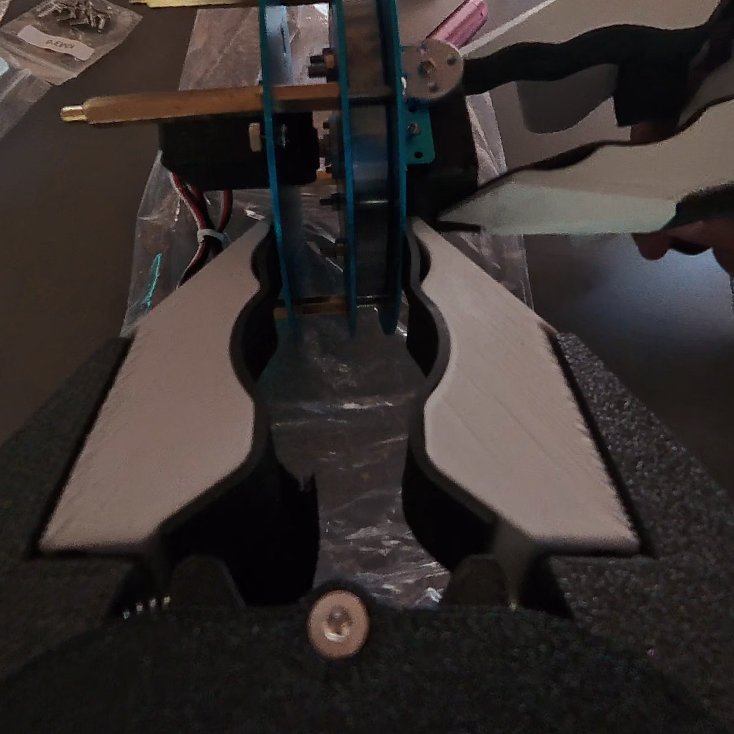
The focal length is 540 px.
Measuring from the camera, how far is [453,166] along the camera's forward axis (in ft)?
0.47

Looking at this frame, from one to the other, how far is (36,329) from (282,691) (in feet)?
0.52

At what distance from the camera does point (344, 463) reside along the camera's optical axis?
0.19 meters

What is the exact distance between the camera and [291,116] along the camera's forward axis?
0.12 metres

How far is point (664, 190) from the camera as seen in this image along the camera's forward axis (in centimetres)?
14.3

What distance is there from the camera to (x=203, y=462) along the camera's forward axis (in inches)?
2.90

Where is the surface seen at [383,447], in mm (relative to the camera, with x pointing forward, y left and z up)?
(199, -5, -25)

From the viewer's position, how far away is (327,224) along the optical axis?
200mm

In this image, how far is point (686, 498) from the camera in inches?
2.88

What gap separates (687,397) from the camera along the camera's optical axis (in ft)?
0.89

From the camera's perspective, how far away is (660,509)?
7.2cm

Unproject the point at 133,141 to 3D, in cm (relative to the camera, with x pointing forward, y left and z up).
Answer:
(20.6, 9.6, 9.4)

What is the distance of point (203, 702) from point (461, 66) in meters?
0.14

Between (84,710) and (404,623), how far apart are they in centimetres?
2.8

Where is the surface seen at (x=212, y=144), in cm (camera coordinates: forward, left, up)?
(12.2, 3.8, 5.5)
